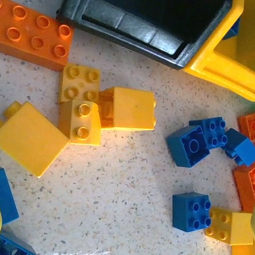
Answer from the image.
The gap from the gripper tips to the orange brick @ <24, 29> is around 14.1 cm.
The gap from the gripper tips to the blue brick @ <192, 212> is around 17.1 cm.
